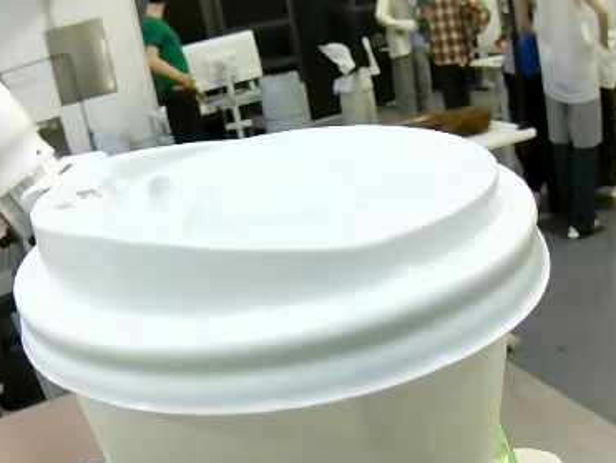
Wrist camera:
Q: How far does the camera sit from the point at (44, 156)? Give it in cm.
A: The depth is 55.6 cm.
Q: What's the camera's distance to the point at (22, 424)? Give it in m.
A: 0.878 m, roughly.
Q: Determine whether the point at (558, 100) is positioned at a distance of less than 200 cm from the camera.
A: No.
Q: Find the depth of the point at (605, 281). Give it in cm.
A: The point at (605, 281) sits about 266.1 cm away.
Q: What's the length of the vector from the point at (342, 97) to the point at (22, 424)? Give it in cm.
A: Best guess: 400.7 cm.
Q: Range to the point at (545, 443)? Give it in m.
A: 1.794 m, roughly.
